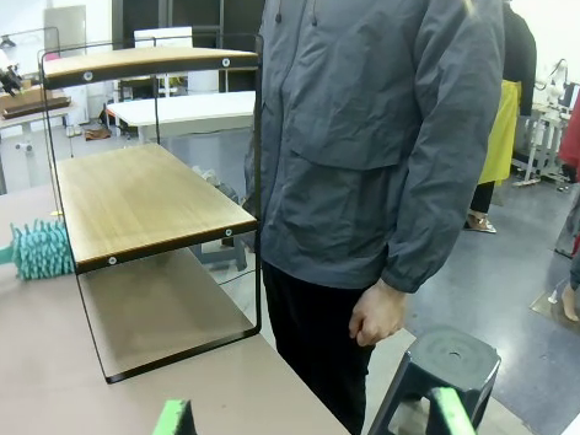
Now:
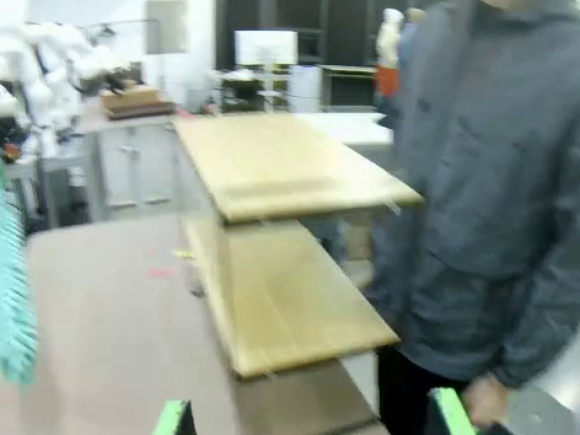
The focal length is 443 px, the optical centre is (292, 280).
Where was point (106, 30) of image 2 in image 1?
[5, 41]
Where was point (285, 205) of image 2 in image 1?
[107, 63]
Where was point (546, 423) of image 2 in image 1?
[468, 360]
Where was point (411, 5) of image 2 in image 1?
out of view
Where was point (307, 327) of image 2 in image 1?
[158, 220]
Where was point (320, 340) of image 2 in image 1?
[169, 228]
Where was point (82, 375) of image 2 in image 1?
out of view
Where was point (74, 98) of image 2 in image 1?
out of view
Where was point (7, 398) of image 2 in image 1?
out of view
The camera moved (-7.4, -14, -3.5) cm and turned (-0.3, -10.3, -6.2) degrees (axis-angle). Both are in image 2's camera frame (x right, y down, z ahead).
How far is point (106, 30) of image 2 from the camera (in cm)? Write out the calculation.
Match in image 1: (5, 41)
Lens distortion: too large to triangulate
Depth ~ 478.1 cm
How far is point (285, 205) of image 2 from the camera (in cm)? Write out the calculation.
Match in image 1: (107, 63)
Lens distortion: too large to triangulate
Depth ~ 39.1 cm
